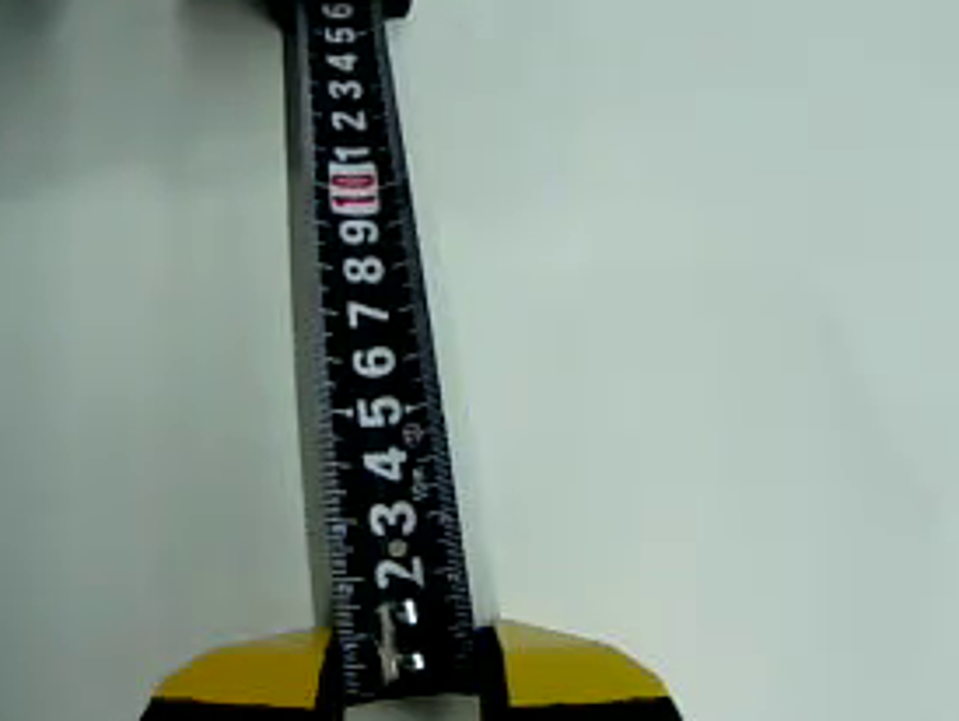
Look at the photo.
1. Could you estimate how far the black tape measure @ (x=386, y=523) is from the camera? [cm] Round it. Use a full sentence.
The camera is separated from the black tape measure @ (x=386, y=523) by 12 centimeters.
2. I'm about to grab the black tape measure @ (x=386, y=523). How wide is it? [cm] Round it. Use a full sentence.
The black tape measure @ (x=386, y=523) measures 2 centimeters across.
